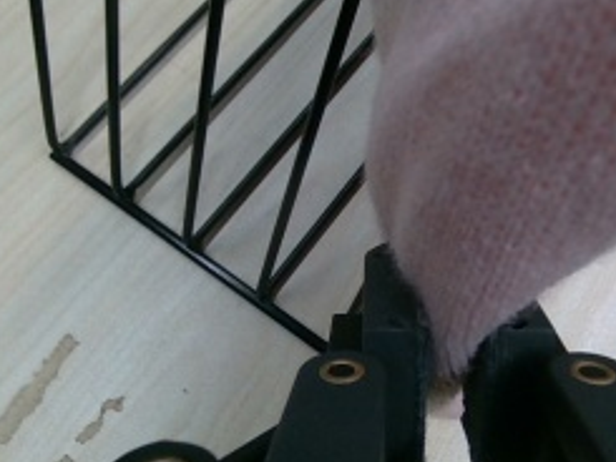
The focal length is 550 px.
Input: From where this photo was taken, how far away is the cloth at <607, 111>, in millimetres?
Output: approx. 58 mm
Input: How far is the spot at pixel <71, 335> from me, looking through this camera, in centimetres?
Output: approx. 19.8 cm
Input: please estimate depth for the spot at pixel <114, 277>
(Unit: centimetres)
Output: approx. 20.5 cm
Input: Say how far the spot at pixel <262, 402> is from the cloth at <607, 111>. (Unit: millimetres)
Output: approx. 155 mm
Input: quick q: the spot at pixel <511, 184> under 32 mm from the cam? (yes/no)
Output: no
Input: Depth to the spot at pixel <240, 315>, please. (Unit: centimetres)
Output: approx. 19.7 cm
